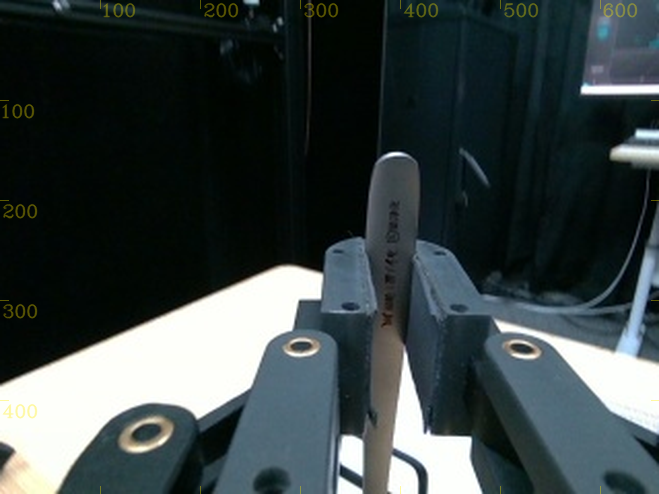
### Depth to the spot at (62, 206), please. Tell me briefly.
The camera depth at the spot at (62, 206) is 1125 millimetres.

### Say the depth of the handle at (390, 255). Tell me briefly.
The camera depth at the handle at (390, 255) is 105 millimetres.

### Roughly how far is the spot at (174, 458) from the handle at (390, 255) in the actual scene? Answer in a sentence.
The distance of the spot at (174, 458) from the handle at (390, 255) is about 65 millimetres.

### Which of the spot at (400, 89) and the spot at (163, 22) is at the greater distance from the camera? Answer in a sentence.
Of the spot at (400, 89) and the spot at (163, 22), the more remote from the camera is the spot at (400, 89).

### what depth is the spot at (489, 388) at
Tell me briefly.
The spot at (489, 388) sits 70 millimetres from the camera.

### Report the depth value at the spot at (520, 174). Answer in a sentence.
The spot at (520, 174) has a depth from the camera of 1947 millimetres.

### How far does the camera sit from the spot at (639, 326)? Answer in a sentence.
The distance from the camera to the spot at (639, 326) is 1542 millimetres.

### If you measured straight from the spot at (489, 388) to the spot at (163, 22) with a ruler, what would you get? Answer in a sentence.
The 3D distance between the spot at (489, 388) and the spot at (163, 22) comes to 1244 millimetres.

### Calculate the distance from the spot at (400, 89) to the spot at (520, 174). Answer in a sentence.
The Euclidean distance from the spot at (400, 89) to the spot at (520, 174) measures 766 millimetres.

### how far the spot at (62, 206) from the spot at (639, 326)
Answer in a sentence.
Measured in 3D, the distance from the spot at (62, 206) to the spot at (639, 326) is 1851 millimetres.

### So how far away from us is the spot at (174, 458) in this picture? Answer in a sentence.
From the viewpoint of this photo, the spot at (174, 458) is 54 millimetres away.

